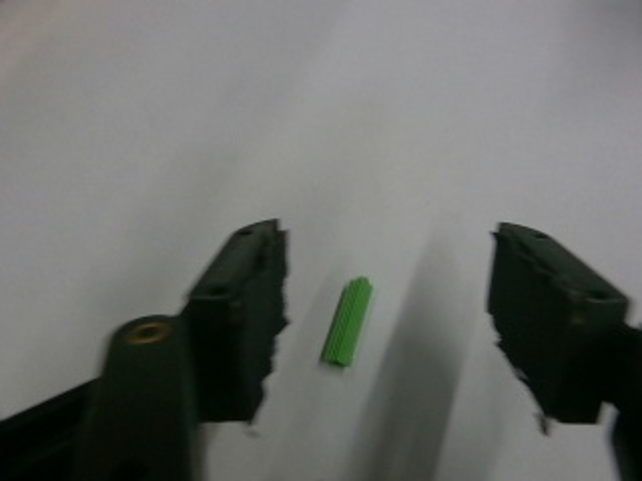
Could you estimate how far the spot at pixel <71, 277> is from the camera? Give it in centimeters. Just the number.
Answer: 12.8
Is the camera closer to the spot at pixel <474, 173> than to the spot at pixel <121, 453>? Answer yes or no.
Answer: No
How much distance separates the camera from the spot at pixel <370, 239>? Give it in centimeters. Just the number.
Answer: 13.4
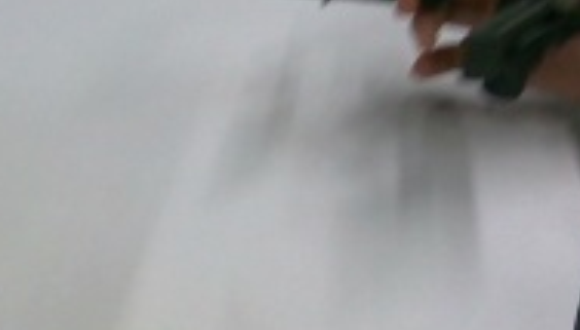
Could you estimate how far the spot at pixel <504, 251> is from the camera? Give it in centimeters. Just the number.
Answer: 34.7
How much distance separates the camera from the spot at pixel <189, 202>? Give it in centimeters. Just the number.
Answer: 34.1
